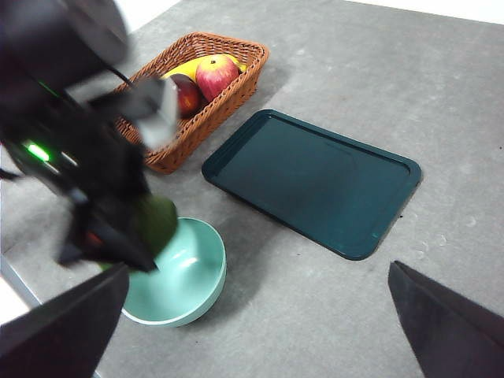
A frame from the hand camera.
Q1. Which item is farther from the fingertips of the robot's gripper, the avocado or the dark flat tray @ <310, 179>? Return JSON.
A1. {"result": "dark flat tray"}

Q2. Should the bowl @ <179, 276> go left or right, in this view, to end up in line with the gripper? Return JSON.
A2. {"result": "right"}

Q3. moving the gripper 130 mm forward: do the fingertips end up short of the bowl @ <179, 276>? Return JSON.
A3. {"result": true}

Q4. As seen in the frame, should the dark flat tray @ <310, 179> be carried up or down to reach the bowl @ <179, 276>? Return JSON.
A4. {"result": "down"}

